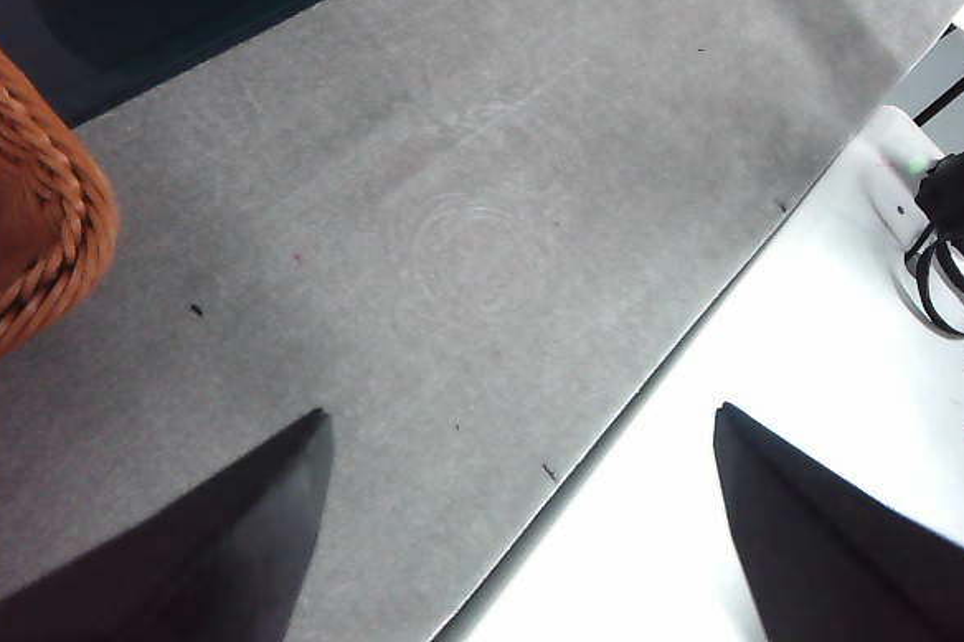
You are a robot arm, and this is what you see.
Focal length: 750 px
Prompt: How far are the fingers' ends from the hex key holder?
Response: Not in frame.

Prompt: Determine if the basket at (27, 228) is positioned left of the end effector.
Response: Yes.

